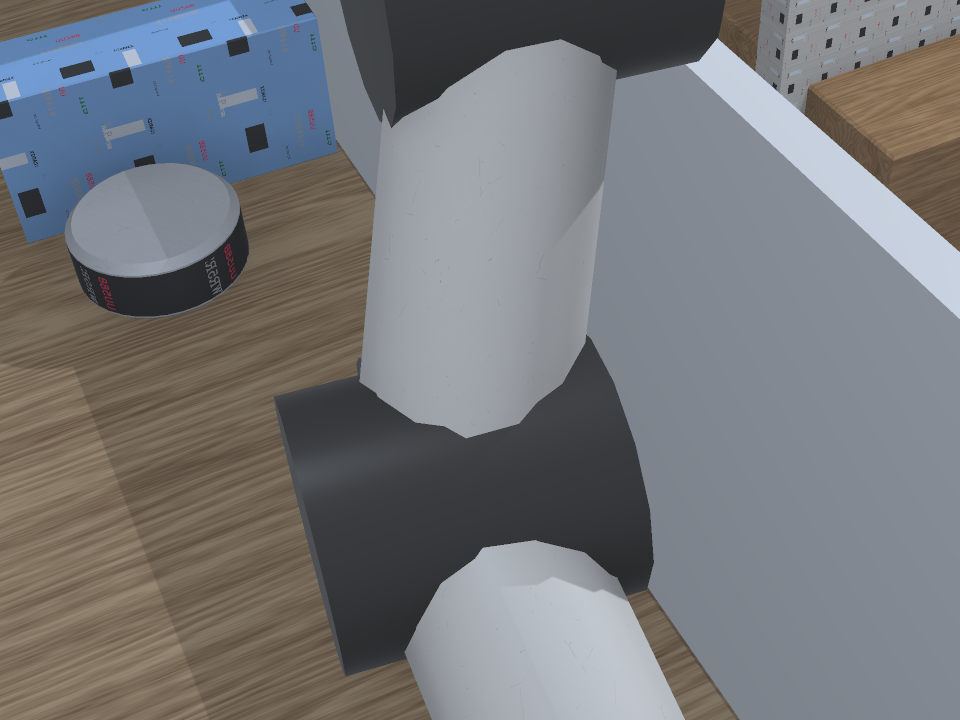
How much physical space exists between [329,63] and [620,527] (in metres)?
0.823

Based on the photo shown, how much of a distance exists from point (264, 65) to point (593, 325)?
21.3 cm

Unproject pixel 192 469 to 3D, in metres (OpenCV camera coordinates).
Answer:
(-0.125, 0.048, 0.618)

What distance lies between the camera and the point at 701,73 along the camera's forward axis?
54.0 cm

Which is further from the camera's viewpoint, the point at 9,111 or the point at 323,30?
the point at 323,30

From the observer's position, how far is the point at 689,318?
2.040 feet

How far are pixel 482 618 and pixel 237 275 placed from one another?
45.5 cm

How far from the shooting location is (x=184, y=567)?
1.906ft

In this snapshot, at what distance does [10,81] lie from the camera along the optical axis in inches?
27.14

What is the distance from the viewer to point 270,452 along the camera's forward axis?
0.623 metres

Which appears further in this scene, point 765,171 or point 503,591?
point 765,171

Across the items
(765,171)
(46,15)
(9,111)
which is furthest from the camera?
(46,15)

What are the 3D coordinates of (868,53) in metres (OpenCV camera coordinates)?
(0.504, -0.398, 1.849)

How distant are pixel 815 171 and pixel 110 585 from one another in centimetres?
31.9

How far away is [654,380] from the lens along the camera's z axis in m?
0.683

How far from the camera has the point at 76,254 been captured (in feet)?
2.217

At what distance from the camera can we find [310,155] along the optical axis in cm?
76.8

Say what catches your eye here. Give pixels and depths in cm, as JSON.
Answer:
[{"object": "can", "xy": [157, 240], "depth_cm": 67.5}]
